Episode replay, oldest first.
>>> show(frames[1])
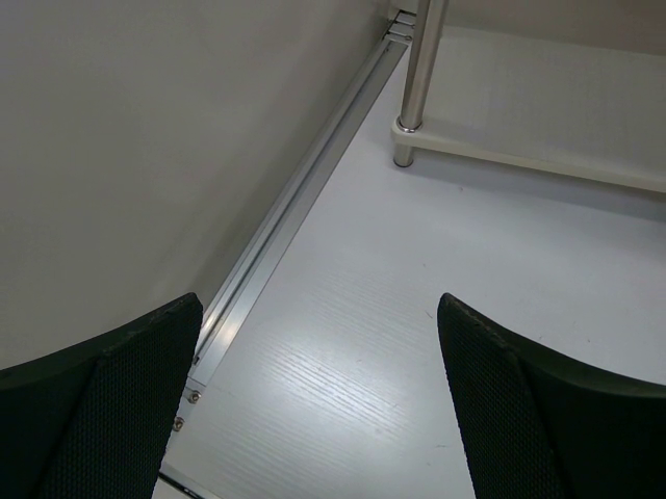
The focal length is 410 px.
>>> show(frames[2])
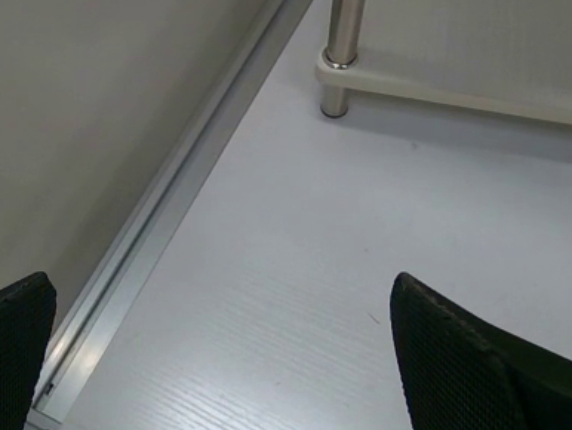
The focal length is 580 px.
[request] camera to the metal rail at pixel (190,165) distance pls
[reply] About 52 centimeters.
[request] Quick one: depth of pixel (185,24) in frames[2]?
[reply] About 51 centimeters.
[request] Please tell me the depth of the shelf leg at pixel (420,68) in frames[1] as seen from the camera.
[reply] About 39 centimeters.
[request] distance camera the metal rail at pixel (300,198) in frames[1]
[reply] About 51 centimeters.
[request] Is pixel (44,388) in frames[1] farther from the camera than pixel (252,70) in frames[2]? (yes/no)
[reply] No.
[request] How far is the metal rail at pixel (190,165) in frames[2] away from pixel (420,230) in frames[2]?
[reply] About 21 centimeters.
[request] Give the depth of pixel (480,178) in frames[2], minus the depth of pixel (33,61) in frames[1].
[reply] 30 centimeters.
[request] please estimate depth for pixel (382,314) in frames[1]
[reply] About 44 centimeters.
